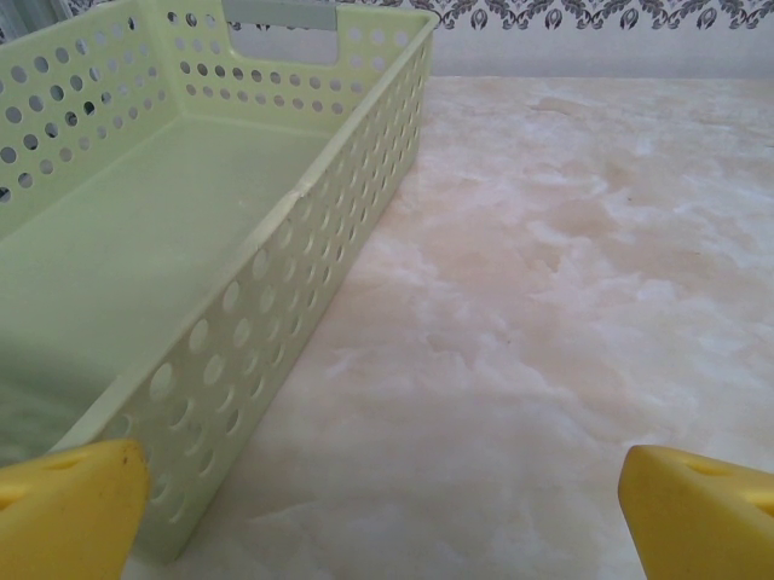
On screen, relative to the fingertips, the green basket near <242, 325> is higher.
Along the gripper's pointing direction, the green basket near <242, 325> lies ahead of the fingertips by 4.9cm.
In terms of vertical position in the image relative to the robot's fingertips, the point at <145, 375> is further up.
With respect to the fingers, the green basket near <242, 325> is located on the left.
